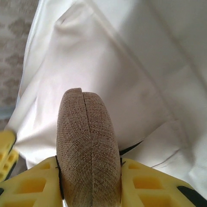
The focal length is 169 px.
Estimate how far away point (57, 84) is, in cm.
18.8
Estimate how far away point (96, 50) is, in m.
0.16
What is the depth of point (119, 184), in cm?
6.9
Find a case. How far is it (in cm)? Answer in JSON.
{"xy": [86, 138], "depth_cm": 7.2}
